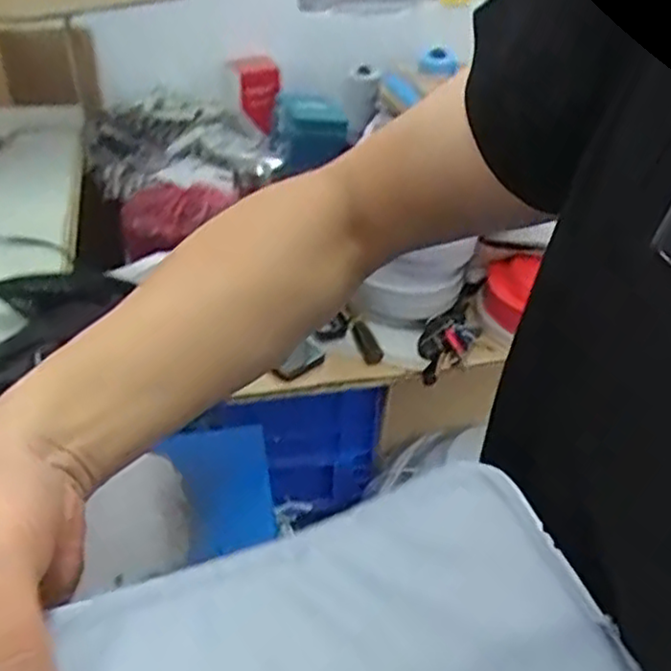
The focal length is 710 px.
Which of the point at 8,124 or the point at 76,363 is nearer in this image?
the point at 76,363

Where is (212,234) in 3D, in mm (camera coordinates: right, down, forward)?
(-69, -56, 394)

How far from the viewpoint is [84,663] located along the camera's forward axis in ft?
0.810

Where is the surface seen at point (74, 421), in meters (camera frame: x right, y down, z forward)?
(-0.112, 0.037, 0.303)

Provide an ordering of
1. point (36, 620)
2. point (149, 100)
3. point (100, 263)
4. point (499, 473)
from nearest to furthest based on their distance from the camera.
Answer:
point (36, 620) < point (499, 473) < point (100, 263) < point (149, 100)

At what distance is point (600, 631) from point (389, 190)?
9.93 inches

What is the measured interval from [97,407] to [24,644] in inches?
4.25

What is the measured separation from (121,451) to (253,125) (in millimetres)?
1098

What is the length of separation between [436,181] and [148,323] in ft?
0.594

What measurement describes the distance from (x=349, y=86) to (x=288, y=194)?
3.416 ft

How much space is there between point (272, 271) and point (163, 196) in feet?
2.953

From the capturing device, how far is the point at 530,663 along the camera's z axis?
0.240 metres

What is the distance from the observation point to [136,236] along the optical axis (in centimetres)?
114.2

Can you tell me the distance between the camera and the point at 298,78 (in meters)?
1.328

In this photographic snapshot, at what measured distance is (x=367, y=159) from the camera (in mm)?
406

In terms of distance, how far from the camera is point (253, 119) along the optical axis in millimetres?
1333

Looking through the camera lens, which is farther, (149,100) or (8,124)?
(149,100)

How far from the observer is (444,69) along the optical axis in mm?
1159

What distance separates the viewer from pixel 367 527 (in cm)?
29.5

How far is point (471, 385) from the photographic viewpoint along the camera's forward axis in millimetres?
1233

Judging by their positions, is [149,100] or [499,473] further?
[149,100]

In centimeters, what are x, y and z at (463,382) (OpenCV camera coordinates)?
(22.2, 8.2, 122.6)

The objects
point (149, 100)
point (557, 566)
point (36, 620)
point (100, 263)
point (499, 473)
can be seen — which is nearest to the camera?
point (36, 620)
